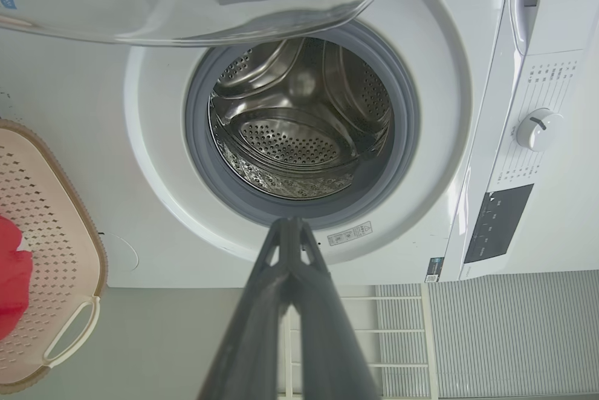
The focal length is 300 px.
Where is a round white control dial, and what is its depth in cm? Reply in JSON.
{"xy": [537, 129], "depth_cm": 39.0}
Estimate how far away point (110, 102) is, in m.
0.416
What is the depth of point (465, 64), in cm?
36.5
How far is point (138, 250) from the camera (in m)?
0.586
